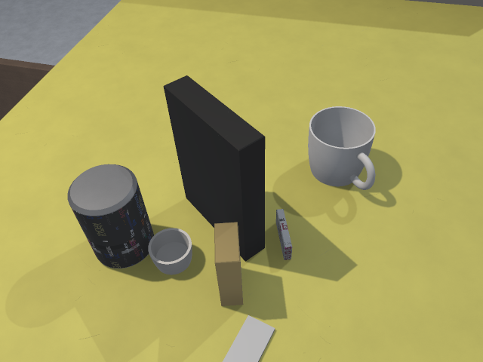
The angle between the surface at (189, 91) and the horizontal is 0 deg.
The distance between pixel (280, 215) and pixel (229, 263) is 0.13 metres.
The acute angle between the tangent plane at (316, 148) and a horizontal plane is 89 deg.
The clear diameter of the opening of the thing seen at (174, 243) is 0.04 metres.
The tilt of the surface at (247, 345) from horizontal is 0 deg.
